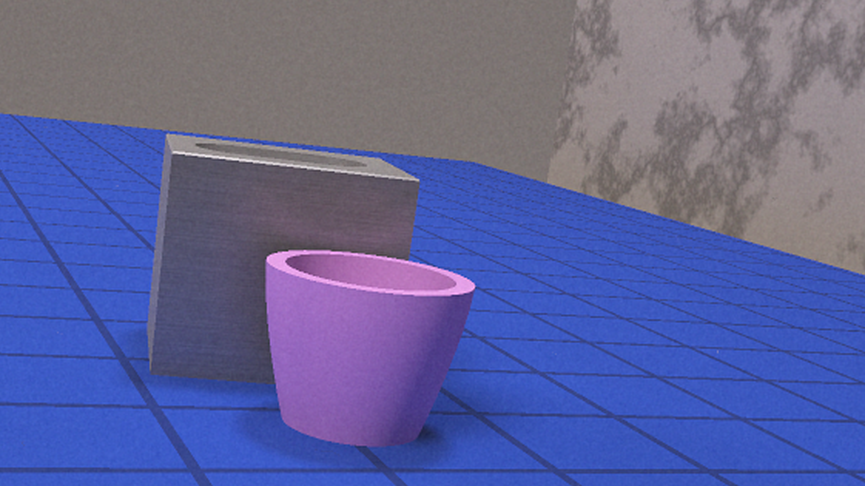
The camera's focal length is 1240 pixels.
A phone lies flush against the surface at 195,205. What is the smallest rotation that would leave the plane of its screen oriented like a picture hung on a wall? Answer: 0 degrees.
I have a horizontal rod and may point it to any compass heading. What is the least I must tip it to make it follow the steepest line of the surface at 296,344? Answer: 78 degrees.
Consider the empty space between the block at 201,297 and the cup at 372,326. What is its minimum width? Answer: 0.5 cm.
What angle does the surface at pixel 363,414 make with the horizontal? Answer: 74 degrees.
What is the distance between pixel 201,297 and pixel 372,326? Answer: 6.1 cm.
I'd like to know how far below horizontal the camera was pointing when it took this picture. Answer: 8 degrees.
